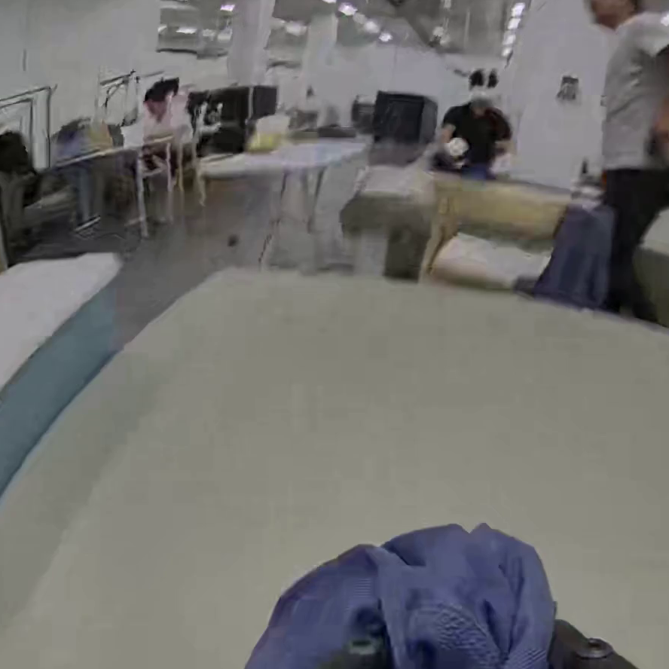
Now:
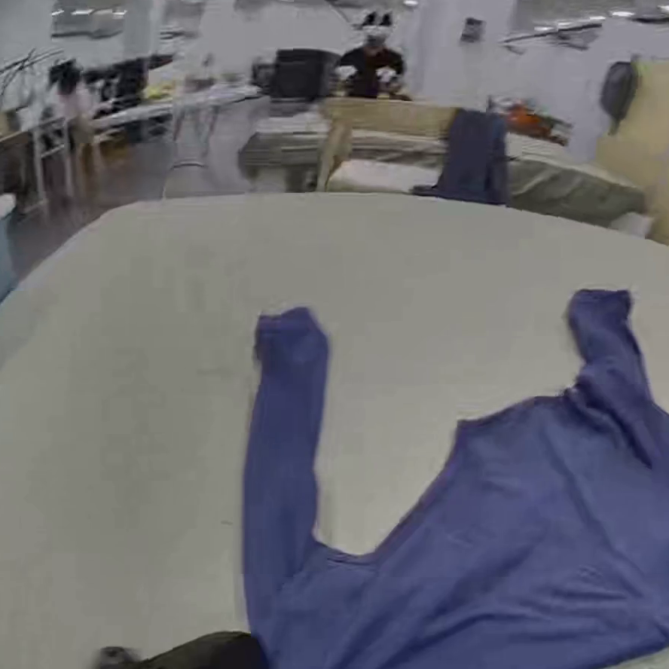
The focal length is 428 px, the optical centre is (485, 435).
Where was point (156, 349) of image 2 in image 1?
[271, 477]
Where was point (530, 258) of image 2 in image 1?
[632, 389]
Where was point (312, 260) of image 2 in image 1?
[423, 383]
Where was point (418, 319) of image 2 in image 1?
[526, 473]
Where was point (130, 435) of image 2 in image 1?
[252, 578]
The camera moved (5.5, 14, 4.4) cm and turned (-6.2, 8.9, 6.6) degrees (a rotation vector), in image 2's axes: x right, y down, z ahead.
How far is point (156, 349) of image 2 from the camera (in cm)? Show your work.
Match in image 1: (271, 477)
Lens distortion: too large to triangulate
Estimated depth: about 40.9 cm
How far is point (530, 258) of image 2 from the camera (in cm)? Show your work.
Match in image 1: (632, 389)
Lens distortion: too large to triangulate
Estimated depth: about 78.5 cm
